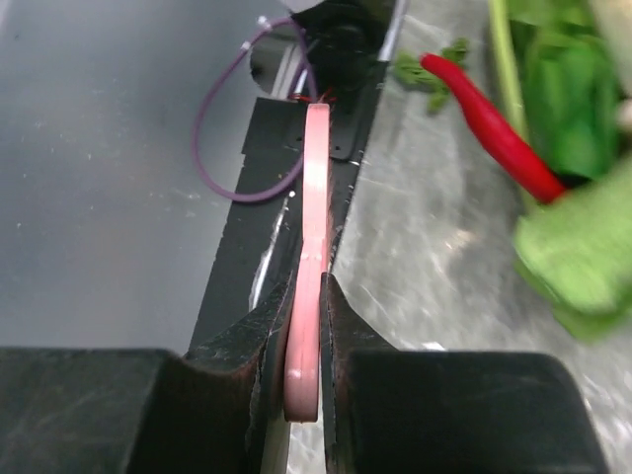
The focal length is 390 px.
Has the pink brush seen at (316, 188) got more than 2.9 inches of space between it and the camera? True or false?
true
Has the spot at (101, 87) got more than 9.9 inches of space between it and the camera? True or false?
true
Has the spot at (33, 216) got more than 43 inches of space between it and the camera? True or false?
false
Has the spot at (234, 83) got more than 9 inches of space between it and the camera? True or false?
true
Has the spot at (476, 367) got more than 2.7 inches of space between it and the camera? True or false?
false
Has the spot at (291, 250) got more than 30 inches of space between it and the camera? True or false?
false
